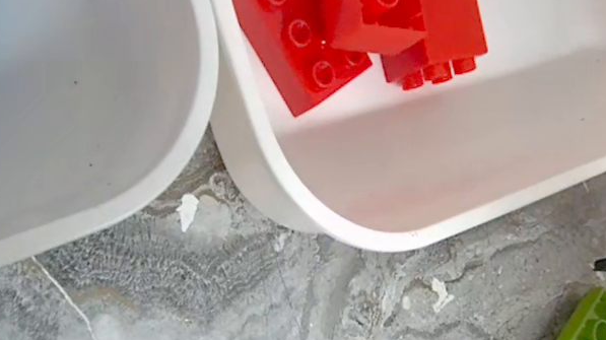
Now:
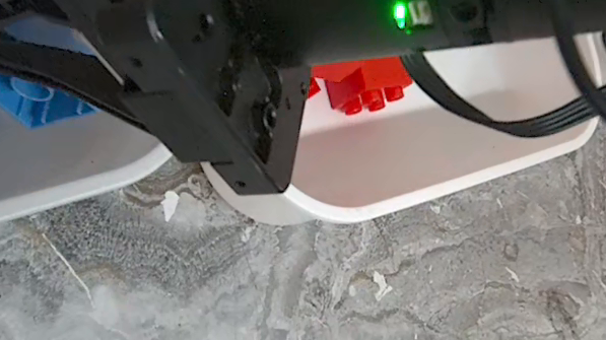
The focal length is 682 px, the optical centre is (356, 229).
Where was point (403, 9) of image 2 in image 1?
moved
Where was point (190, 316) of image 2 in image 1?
out of view
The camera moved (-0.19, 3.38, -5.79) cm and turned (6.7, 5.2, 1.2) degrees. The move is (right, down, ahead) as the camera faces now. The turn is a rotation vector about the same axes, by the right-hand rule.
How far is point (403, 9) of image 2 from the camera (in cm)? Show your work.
Same point in image 1: it moved, so can't triangulate
Depth ≈ 13.2 cm
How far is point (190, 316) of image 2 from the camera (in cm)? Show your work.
Same point in image 1: out of view, so can't triangulate
Depth ≈ 29.3 cm
